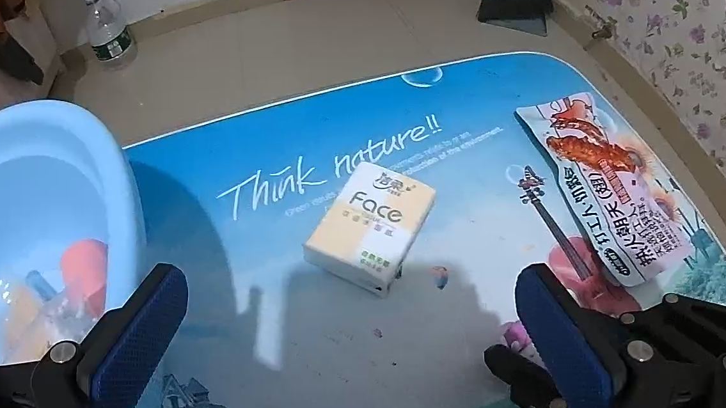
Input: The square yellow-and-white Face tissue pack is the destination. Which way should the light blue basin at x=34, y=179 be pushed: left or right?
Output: right
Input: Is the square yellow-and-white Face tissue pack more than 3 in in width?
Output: no
